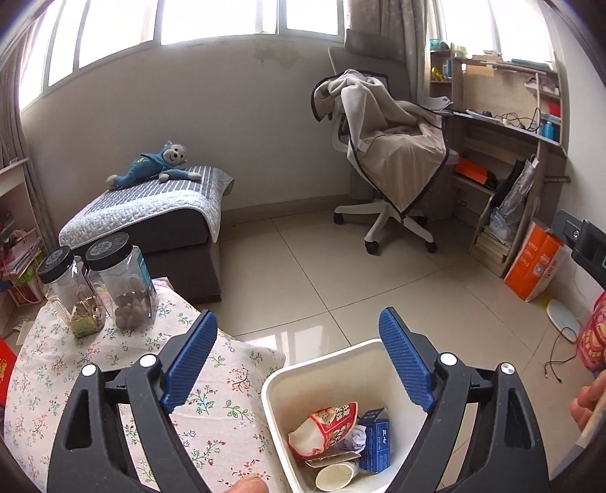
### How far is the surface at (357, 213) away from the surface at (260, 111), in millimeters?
Roughly 742 millimeters.

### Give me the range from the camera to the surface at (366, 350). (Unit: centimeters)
The surface at (366, 350) sits about 32.8 centimeters away.

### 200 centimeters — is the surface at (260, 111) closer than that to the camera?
yes

